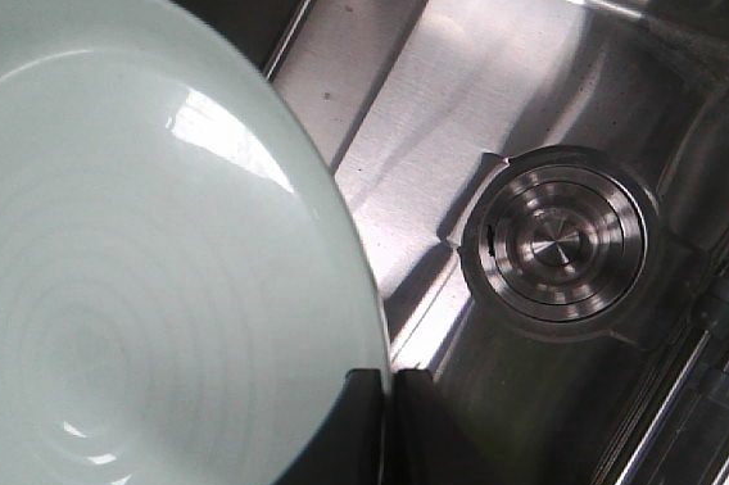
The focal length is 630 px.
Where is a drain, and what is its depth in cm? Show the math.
Position in the image: (555, 241)
Edge pixels: (484, 191), (627, 293)
Size in pixels = sqrt((627 - 484)^2 + (293 - 191)^2) = 176 px
Physical size ≈ 11.7 cm
Depth = focal length * physical size / size in pixels = 630 * 11.7 / 176 = 41.9 cm
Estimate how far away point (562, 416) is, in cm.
40.5
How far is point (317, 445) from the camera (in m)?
0.087
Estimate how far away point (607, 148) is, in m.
0.417
